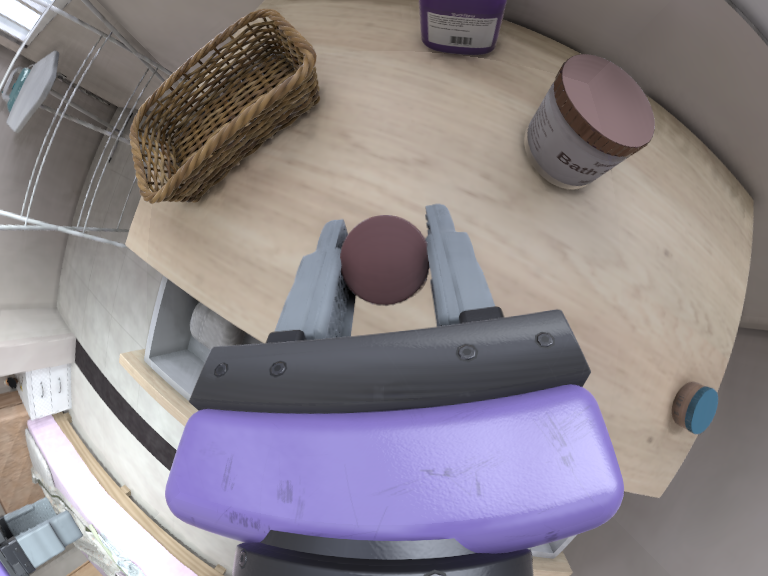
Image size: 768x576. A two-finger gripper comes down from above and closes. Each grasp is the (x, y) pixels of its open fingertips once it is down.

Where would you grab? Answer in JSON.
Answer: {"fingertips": [[674, 433], [699, 373]]}

